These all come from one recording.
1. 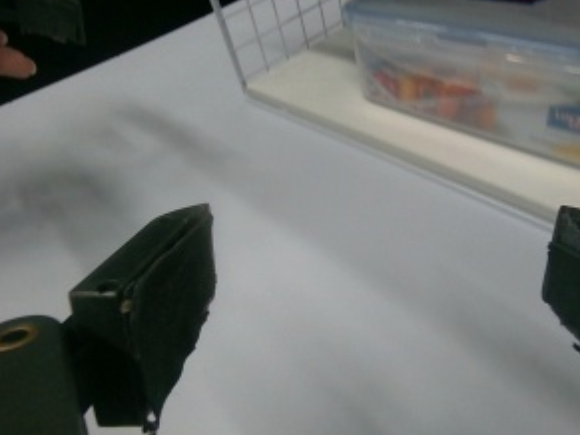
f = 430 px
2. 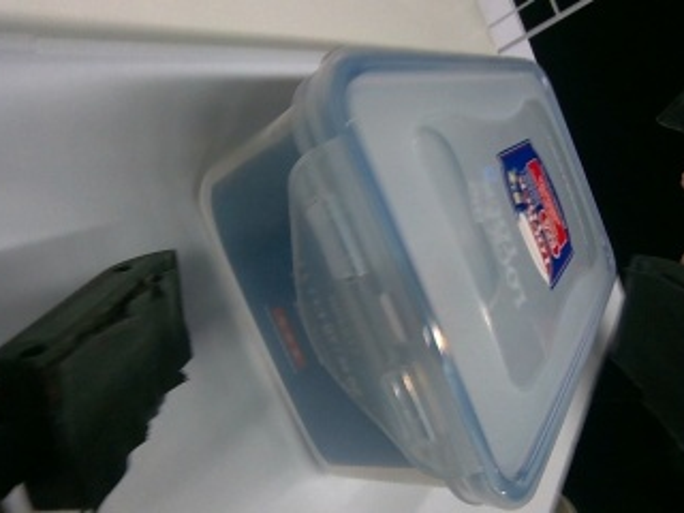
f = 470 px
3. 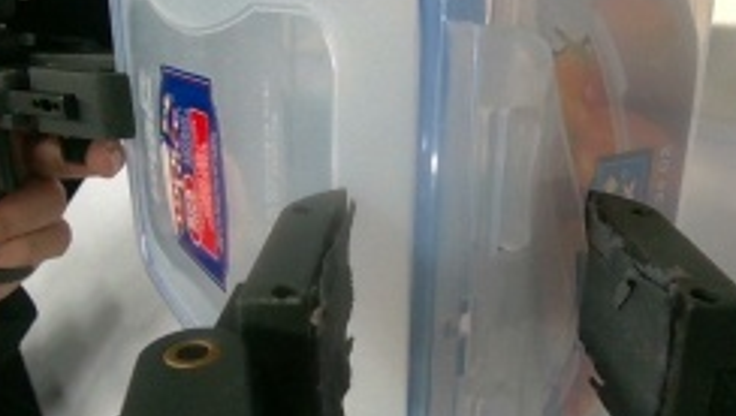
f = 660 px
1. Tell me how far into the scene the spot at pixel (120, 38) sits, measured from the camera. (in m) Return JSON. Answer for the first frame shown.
{"value_m": 0.611}
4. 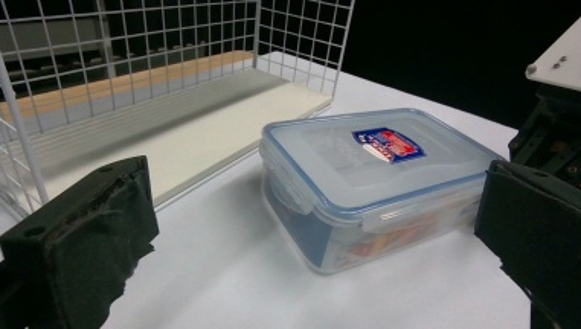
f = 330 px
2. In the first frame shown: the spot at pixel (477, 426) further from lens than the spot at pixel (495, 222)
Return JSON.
{"value": false}
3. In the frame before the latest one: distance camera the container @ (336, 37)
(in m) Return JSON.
{"value_m": 0.100}
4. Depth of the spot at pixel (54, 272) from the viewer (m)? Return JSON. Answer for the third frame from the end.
{"value_m": 0.112}
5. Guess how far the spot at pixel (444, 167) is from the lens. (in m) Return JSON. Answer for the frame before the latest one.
{"value_m": 0.082}
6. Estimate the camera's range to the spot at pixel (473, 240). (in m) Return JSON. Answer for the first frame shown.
{"value_m": 0.221}
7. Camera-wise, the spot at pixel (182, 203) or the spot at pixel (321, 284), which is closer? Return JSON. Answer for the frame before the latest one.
{"value": "spot at pixel (321, 284)"}
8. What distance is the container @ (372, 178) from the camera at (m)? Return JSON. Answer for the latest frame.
{"value_m": 0.242}
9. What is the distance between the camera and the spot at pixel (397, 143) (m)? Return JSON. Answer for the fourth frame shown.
{"value_m": 0.289}
